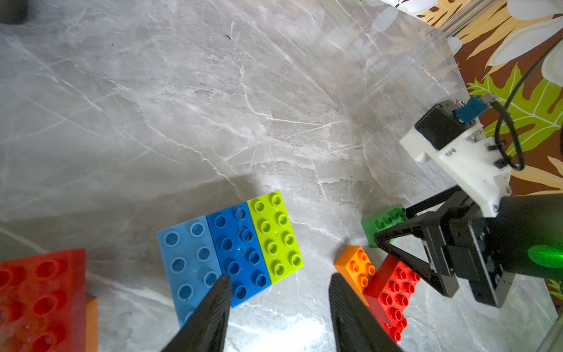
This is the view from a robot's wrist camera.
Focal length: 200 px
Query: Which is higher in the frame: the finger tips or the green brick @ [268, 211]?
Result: the green brick @ [268, 211]
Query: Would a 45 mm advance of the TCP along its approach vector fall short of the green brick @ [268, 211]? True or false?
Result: true
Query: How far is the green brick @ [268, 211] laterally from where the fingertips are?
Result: 10 mm to the left
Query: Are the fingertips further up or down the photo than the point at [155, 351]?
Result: up
